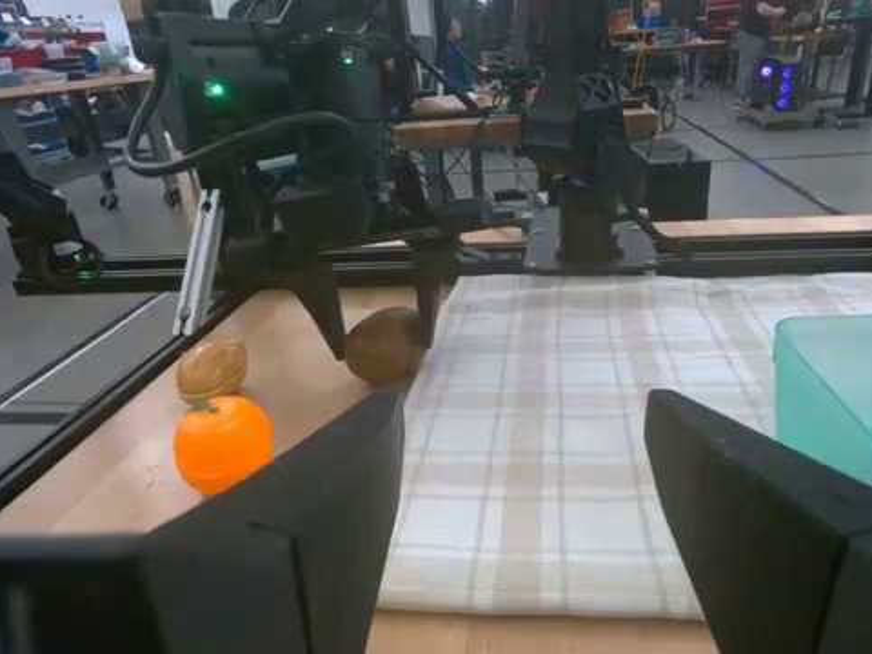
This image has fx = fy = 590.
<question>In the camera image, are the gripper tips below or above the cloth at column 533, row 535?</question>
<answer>Above.</answer>
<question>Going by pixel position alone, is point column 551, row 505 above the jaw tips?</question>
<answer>No.</answer>
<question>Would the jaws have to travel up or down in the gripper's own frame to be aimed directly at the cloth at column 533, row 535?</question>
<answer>Down.</answer>
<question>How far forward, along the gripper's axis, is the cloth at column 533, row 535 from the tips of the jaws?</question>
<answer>135 millimetres.</answer>
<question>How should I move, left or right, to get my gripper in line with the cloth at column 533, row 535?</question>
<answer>Right!</answer>
